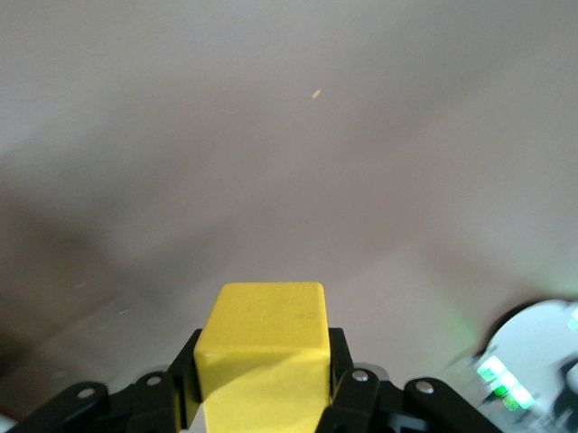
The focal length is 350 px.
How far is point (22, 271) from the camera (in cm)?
34.5
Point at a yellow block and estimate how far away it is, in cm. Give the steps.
Location: (262, 351)
Edges: (194, 357), (330, 357)
Size in pixels = 330 - 194 = 136 px
Physical size ≈ 4.7 cm
Depth = focal length · physical size / size in pixels = 350 · 4.7 / 136 = 12.1 cm
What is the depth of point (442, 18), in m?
0.312
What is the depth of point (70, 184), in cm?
31.6
